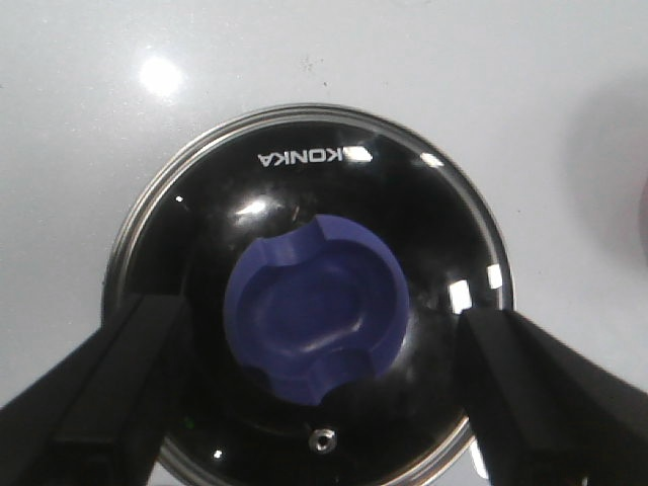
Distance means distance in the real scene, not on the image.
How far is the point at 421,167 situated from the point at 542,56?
17.1cm

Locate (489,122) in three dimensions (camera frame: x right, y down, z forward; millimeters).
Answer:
(106, -64, 322)

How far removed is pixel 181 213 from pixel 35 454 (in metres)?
0.156

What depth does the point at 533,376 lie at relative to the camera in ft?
0.286

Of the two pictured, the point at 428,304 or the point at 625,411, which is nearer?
the point at 625,411

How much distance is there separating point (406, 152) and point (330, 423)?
0.119 meters

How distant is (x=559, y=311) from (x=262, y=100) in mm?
227

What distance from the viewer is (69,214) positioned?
0.993 feet

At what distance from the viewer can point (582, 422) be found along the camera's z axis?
75mm

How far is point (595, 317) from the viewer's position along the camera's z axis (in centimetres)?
30.8

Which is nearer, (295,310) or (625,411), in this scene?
(625,411)

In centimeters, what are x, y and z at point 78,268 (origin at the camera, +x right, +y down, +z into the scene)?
(-14.7, 2.9, 29.9)

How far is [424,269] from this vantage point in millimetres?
212

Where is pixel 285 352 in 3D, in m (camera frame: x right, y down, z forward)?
(-0.013, 0.044, 0.163)

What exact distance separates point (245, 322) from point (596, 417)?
111mm

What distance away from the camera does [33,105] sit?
0.311 meters

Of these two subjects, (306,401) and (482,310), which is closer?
(482,310)

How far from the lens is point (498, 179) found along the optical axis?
31.7 centimetres

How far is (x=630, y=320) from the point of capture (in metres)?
0.309

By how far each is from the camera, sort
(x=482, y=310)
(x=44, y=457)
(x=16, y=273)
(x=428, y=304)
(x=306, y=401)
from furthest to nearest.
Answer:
1. (x=16, y=273)
2. (x=428, y=304)
3. (x=306, y=401)
4. (x=482, y=310)
5. (x=44, y=457)

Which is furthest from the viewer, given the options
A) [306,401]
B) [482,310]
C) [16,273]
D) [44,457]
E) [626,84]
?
[626,84]

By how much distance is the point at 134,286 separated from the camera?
213 millimetres

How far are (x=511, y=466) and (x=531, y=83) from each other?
29.9 centimetres
